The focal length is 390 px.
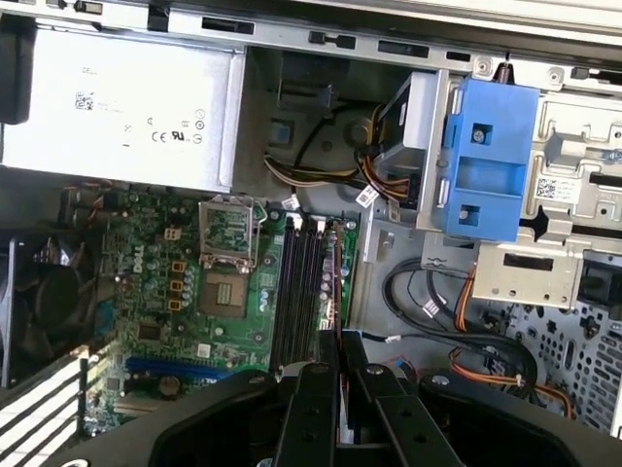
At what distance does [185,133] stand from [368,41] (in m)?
0.110

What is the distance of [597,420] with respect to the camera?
9.74 inches

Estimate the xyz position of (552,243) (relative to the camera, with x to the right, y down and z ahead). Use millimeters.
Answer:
(137, 3, 217)

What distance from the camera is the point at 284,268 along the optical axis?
35.8 cm

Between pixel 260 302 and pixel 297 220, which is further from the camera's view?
pixel 260 302

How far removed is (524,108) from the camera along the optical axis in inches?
7.89

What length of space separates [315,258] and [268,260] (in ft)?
0.146

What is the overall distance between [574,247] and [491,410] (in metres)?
0.166

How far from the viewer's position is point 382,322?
1.261 feet

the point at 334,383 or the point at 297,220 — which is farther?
the point at 297,220

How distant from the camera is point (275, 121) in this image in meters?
0.361

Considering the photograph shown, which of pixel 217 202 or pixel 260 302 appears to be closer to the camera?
pixel 217 202

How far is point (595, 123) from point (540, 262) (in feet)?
0.270

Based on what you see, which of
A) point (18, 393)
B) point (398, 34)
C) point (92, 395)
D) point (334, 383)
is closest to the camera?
point (334, 383)

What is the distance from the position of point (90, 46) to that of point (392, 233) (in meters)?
0.276

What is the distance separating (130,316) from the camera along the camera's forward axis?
0.368m

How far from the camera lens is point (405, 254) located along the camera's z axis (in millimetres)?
376

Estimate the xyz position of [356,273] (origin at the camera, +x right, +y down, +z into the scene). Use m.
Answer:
(0.043, 0.035, 0.376)

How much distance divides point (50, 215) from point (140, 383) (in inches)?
7.23

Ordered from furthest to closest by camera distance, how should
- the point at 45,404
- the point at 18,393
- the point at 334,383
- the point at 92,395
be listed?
the point at 92,395, the point at 45,404, the point at 18,393, the point at 334,383

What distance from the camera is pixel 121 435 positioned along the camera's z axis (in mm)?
84

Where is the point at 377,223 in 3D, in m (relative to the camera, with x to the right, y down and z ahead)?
(0.061, -0.014, 0.360)

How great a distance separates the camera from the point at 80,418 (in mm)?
375
